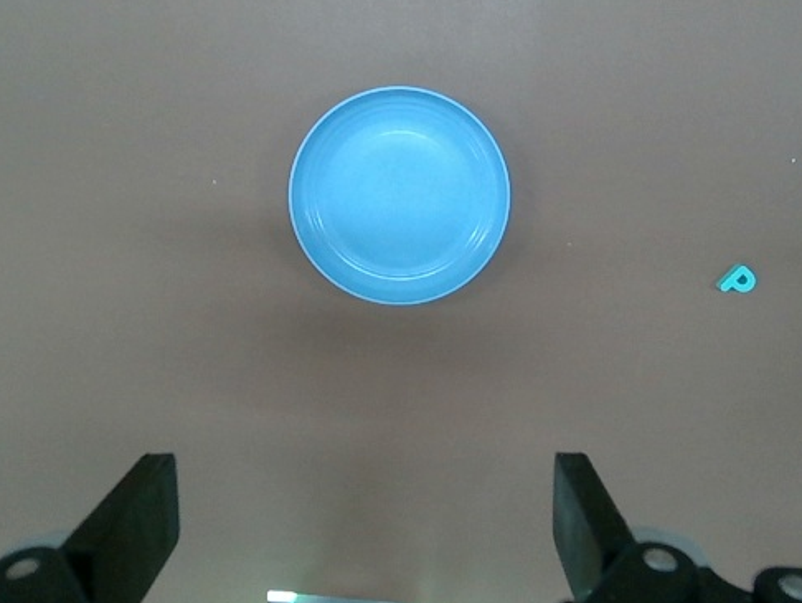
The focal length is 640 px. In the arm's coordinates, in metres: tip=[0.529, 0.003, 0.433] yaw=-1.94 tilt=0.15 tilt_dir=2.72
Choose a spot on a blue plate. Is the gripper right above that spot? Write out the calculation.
Blue plate: at (400, 177)
Where the gripper would land: (399, 181)
Error right in the picture ≈ 0.002 m
Error up in the picture ≈ 0.004 m
Picture right, in the arm's axes = (cos(yaw), sin(yaw)) = (cos(-1.94), sin(-1.94)) = (-0.361, -0.933)
Picture up, in the arm's axes = (-sin(yaw), cos(yaw)) = (0.933, -0.361)
Move = error right × picture right + error up × picture up = 0.002 × (-0.361, -0.933) + 0.004 × (0.933, -0.361) = (0.003, -0.003) m
New position = tip + move = (0.529, 0.003) + (0.003, -0.003) = (0.532, 0.000) m
Length of the move = √(0.003² + (-0.003)²) = 0.004 m
Lined up (within 0.02 m)? 0.004 < 0.02, so yes
